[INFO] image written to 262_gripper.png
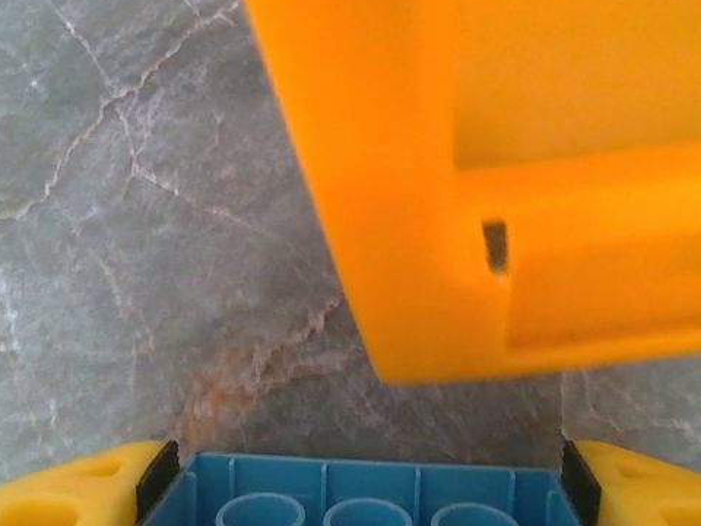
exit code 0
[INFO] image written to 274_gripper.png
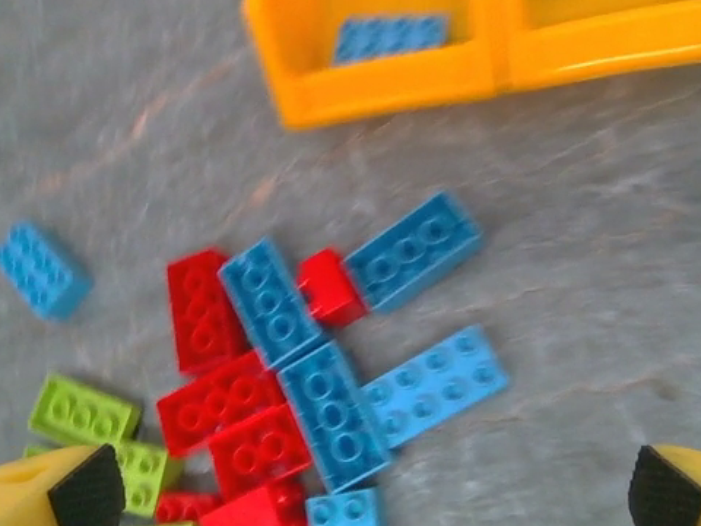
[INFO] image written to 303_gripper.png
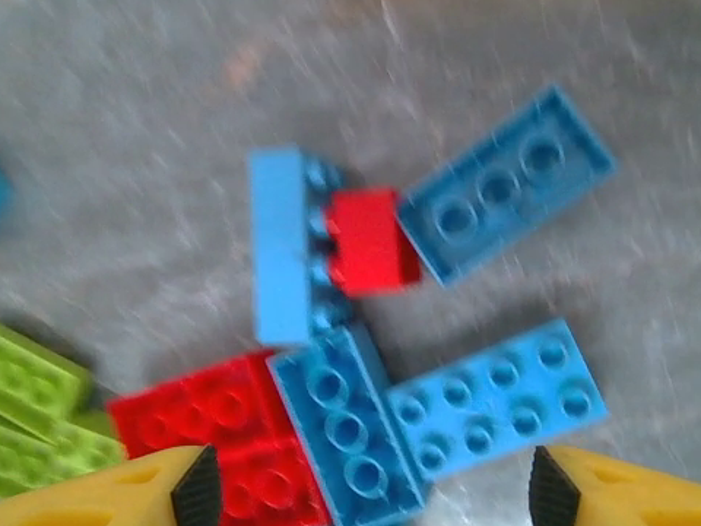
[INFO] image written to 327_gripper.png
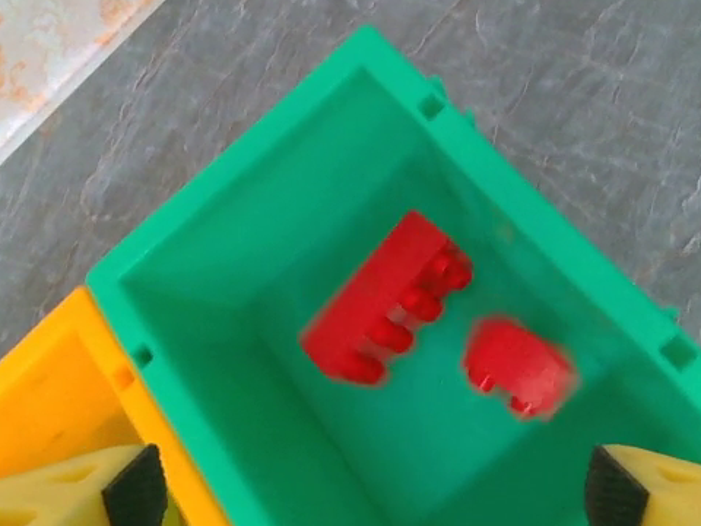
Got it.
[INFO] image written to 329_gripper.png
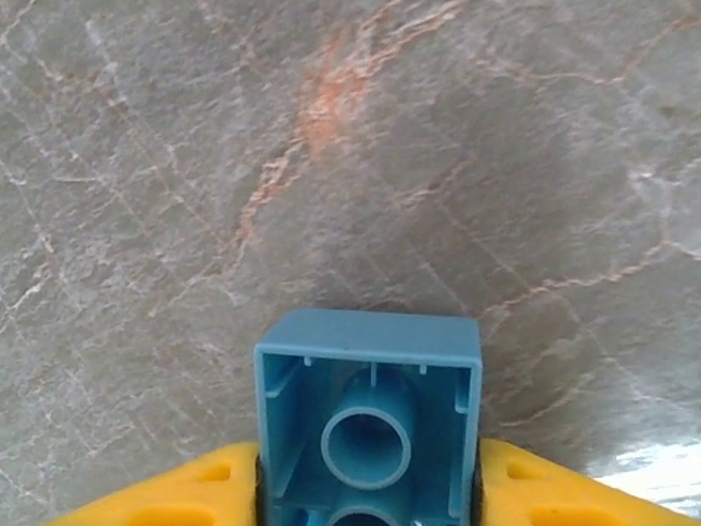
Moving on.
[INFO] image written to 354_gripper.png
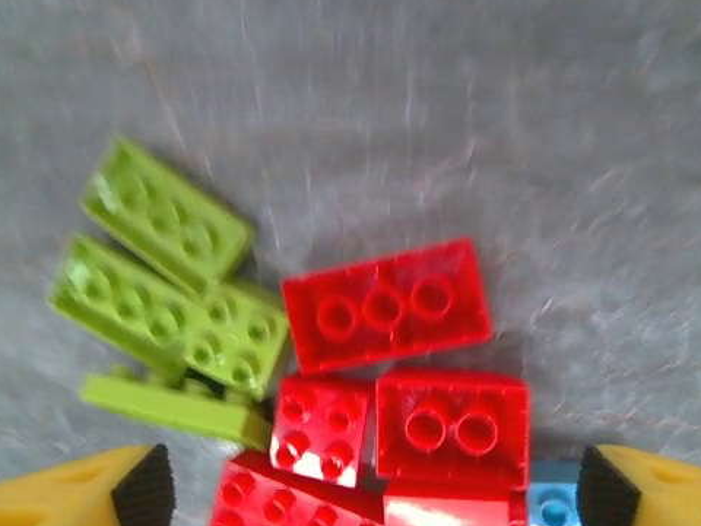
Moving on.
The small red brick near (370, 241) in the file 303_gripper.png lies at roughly 0.179 metres from the camera.
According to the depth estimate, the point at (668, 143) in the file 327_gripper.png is 0.211 metres from the camera.
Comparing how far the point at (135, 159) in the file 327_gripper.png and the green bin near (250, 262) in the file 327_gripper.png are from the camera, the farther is the point at (135, 159) in the file 327_gripper.png.
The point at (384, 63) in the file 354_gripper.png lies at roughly 0.201 metres from the camera.
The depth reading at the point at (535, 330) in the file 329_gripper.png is 0.097 metres.
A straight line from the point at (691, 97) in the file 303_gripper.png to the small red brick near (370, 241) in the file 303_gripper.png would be 0.113 metres long.
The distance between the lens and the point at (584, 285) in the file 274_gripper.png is 0.275 metres.
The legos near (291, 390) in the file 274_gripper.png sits 0.282 metres from the camera.
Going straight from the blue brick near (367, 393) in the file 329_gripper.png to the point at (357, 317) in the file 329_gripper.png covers 0.015 metres.
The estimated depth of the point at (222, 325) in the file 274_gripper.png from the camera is 0.311 metres.
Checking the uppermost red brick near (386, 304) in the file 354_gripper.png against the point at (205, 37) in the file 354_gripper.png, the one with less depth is the uppermost red brick near (386, 304) in the file 354_gripper.png.
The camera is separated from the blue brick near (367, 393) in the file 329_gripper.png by 0.084 metres.
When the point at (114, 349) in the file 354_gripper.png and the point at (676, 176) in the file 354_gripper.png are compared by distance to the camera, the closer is the point at (676, 176) in the file 354_gripper.png.
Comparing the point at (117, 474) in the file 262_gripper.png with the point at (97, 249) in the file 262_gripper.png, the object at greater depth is the point at (97, 249) in the file 262_gripper.png.
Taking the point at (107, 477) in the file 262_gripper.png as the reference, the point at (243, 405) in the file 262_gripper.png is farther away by 0.025 metres.
